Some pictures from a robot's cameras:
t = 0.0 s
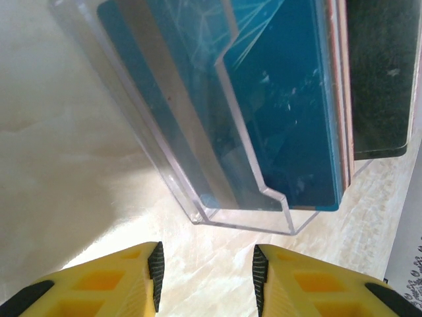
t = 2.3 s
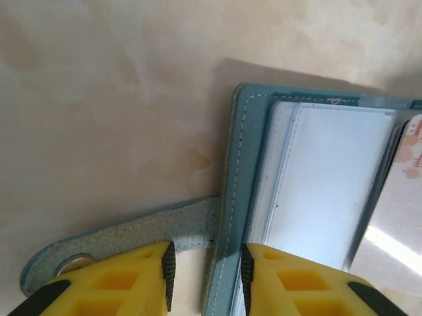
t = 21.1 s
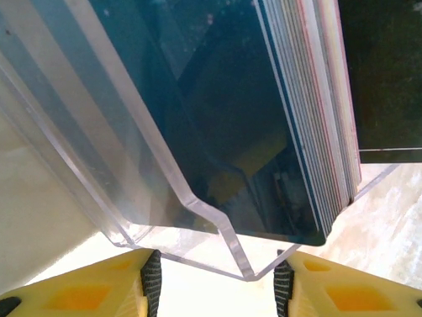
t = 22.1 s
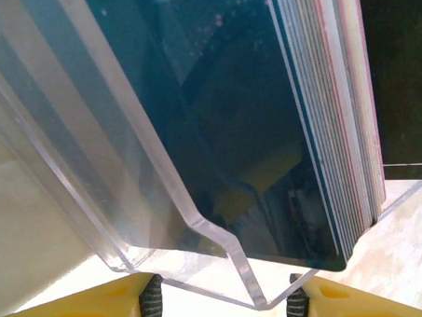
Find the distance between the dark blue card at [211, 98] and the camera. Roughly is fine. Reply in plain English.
Looks like 2in.
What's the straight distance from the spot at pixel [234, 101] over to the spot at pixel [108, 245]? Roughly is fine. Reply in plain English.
It comes to 3in.
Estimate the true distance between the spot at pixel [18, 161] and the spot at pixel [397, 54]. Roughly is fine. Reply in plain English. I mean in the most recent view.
About 3in apart.
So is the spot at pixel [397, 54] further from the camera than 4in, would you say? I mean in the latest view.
No
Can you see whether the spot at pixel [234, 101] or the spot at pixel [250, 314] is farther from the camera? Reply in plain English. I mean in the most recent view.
That would be the spot at pixel [250, 314].
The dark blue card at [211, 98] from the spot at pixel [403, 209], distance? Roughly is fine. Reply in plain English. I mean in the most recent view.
8in or so.
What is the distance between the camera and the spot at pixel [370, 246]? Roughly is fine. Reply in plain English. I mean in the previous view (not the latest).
It's about 9in away.
